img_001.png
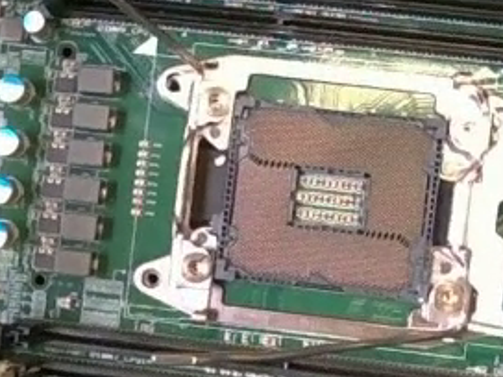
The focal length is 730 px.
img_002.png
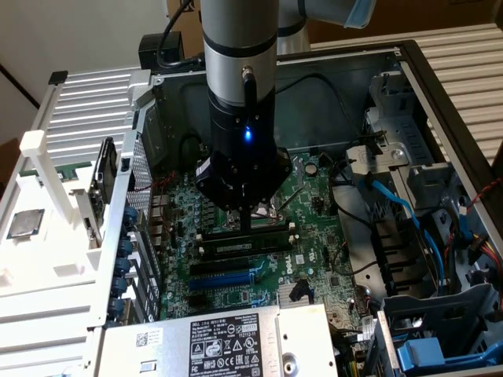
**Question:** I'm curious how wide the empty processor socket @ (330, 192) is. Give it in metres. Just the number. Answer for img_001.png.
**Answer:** 0.058

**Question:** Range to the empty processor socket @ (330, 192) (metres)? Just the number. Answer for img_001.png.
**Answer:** 0.207

